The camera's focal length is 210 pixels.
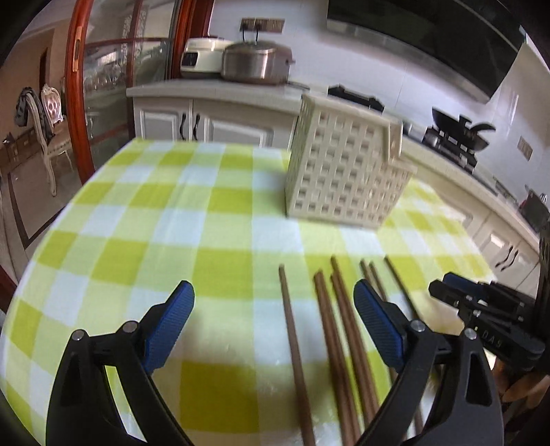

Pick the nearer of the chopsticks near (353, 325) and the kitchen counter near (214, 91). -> The chopsticks.
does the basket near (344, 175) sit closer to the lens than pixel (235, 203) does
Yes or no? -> Yes.
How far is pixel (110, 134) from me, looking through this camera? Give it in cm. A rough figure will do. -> Roughly 78 cm.
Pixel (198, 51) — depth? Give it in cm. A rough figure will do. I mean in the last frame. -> Roughly 68 cm.
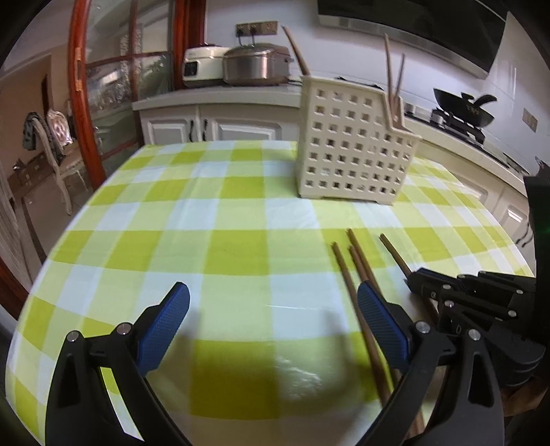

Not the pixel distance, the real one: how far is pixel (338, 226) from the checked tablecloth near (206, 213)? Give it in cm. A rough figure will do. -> Roughly 15 cm.
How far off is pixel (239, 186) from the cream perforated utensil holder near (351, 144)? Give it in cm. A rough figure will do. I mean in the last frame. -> Roughly 15 cm.
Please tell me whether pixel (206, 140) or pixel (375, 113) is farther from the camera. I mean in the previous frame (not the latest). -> Pixel (206, 140).
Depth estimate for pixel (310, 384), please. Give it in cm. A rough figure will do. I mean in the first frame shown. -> Roughly 13 cm.
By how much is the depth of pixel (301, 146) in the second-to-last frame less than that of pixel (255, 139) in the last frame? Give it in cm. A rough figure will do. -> 45 cm.
